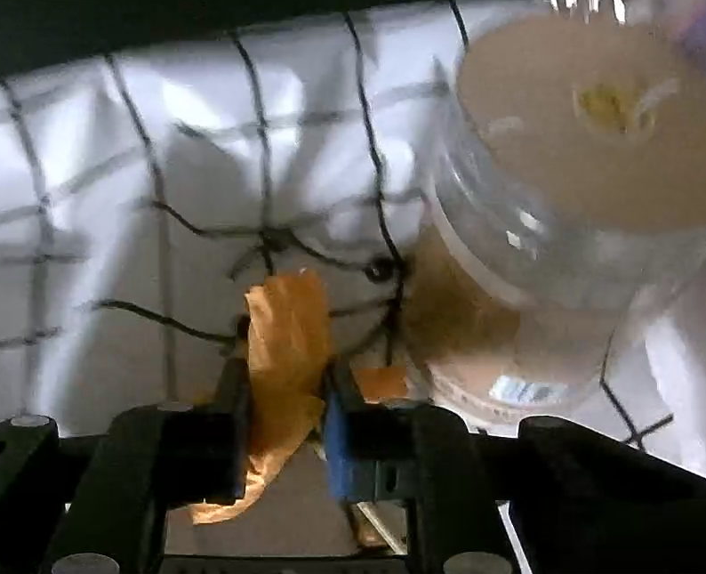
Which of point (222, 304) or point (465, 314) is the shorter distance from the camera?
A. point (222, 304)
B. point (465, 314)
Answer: B
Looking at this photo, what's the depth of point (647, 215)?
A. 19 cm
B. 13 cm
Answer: B
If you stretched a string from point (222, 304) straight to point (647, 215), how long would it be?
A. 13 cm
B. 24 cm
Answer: A
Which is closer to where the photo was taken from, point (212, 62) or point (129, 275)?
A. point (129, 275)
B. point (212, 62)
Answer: A
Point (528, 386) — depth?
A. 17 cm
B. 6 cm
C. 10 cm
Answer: A
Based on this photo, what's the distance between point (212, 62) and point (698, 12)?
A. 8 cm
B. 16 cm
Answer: B
